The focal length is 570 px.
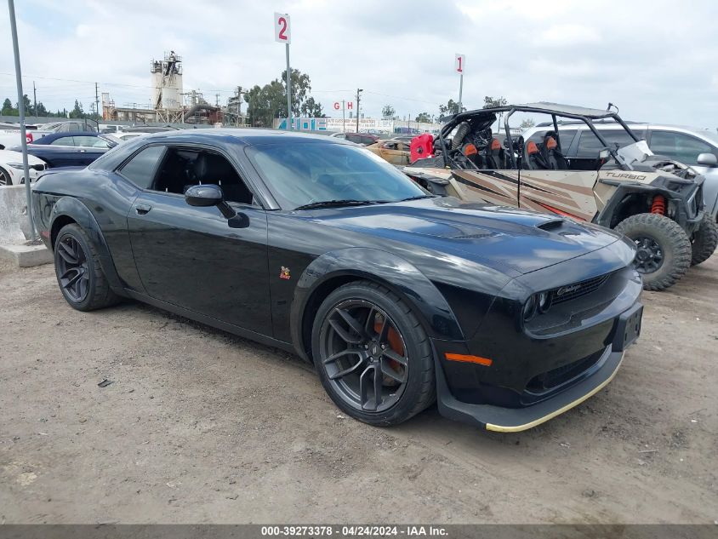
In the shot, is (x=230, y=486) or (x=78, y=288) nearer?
(x=230, y=486)

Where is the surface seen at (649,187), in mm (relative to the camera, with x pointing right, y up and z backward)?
(2977, 837, -5791)

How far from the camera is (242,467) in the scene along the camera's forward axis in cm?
261

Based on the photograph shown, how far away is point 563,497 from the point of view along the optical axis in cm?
240

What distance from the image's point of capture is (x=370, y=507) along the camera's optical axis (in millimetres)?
2316

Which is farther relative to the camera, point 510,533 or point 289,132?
point 289,132

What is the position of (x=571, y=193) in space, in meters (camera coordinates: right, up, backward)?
(2.31, 0.82, -6.14)

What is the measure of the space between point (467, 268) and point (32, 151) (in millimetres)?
12502

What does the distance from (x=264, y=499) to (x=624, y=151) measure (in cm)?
585

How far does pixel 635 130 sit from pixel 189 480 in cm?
805

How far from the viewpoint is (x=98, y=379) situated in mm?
3548

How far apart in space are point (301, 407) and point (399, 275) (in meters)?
1.03

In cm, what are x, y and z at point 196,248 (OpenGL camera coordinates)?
(-106, 14, -366)

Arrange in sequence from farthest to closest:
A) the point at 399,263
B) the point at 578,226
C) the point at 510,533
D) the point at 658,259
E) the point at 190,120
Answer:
the point at 190,120
the point at 658,259
the point at 578,226
the point at 399,263
the point at 510,533

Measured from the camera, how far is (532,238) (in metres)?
2.91

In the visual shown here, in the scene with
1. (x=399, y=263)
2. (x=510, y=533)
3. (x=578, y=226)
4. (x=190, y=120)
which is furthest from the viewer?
(x=190, y=120)

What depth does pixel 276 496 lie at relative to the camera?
2.39 metres

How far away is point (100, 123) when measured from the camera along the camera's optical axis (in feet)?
179

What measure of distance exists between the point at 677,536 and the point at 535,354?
846 mm

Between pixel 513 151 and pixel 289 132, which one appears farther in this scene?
pixel 513 151

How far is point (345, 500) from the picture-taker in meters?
2.37

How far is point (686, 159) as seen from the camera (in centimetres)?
821

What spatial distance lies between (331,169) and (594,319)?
1.94m
